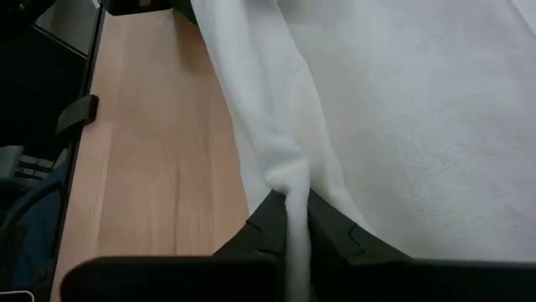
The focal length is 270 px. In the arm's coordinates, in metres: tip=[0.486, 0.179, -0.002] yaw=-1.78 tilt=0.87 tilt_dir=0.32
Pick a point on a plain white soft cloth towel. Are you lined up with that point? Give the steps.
Plain white soft cloth towel: at (382, 86)
Where the gripper would land, going straight down: (300, 199)
Offset right in the picture ≈ 0.037 m
Offset up in the picture ≈ 0.043 m
Picture right, in the arm's axes = (cos(yaw), sin(yaw)) = (cos(-1.78), sin(-1.78)) = (-0.208, -0.978)
Picture up, in the arm's axes = (-sin(yaw), cos(yaw)) = (0.978, -0.208)
Move = offset right · picture right + offset up · picture up = 0.037 · (-0.208, -0.978) + 0.043 · (0.978, -0.208) = (0.034, -0.045) m
Target = tip + move = (0.486, 0.179) + (0.034, -0.045) = (0.520, 0.134) m
Length of the move = √(0.034² + (-0.045)²) = 0.056 m
Lined up (within 0.02 m)? 0.056 ≥ 0.02, so no
